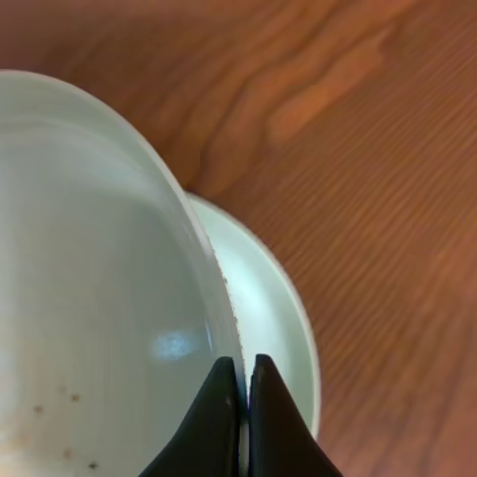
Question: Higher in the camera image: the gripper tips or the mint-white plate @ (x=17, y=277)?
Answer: the mint-white plate @ (x=17, y=277)

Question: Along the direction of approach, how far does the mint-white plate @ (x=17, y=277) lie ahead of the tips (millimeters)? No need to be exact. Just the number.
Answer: 44

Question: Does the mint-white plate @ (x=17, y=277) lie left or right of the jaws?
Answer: left

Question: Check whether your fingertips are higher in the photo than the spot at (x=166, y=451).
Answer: yes

